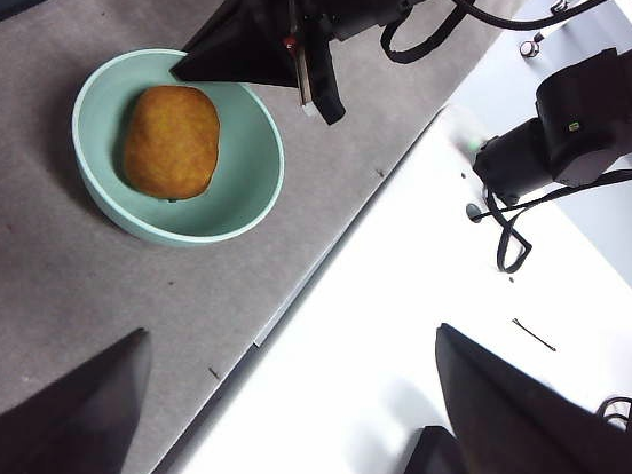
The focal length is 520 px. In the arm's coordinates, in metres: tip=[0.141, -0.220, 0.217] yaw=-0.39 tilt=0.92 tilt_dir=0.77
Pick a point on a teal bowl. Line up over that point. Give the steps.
Teal bowl: at (244, 189)
Going straight down, the gripper lands at: (128, 417)
Error right in the picture ≈ 0.047 m
Error up in the picture ≈ 0.134 m
Picture right, in the arm's axes = (cos(yaw), sin(yaw)) = (cos(-0.39), sin(-0.39)) = (0.925, -0.380)
Picture up, in the arm's axes = (-sin(yaw), cos(yaw)) = (0.380, 0.925)
Move = error right × picture right + error up × picture up = 0.047 × (0.925, -0.380) + 0.134 × (0.380, 0.925) = (0.094, 0.106) m
Target = tip + move = (0.141, -0.220) + (0.094, 0.106) = (0.235, -0.114) m
Length of the move = √(0.094² + 0.106²) = 0.142 m
Lined up before moving (within 0.02 m)? 0.142 ≥ 0.02, so no
